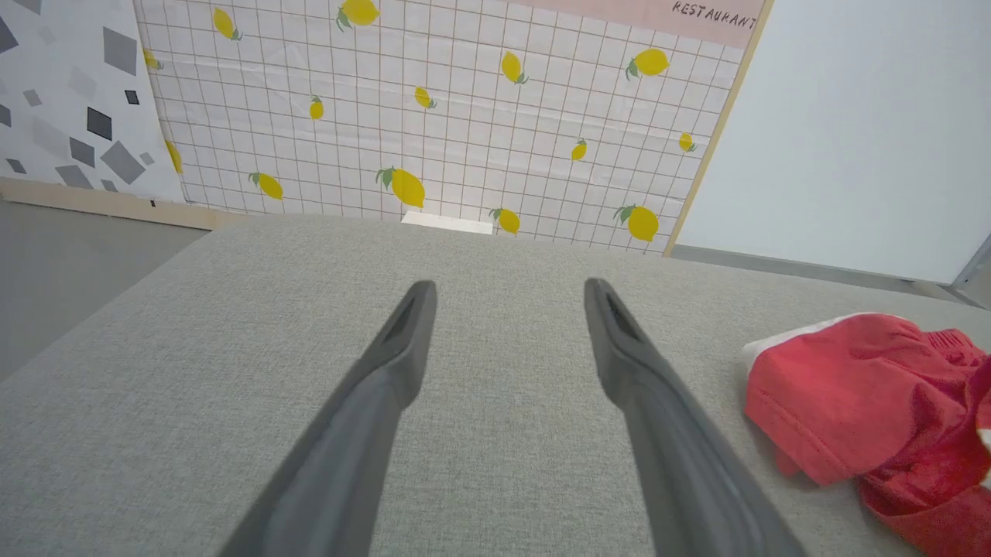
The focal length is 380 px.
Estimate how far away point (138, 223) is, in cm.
103.9
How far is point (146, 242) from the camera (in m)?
0.978
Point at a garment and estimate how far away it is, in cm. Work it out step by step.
Pixel: (867, 387)
Edges: (867, 312), (867, 507)
Span in pixels = 507 - 312 = 195 px
Actual span ≈ 12.0 cm
Distance from the camera = focal length * actual span / span in pixels = 380 * 12.0 / 195 = 23.4 cm
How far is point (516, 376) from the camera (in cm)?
26.5
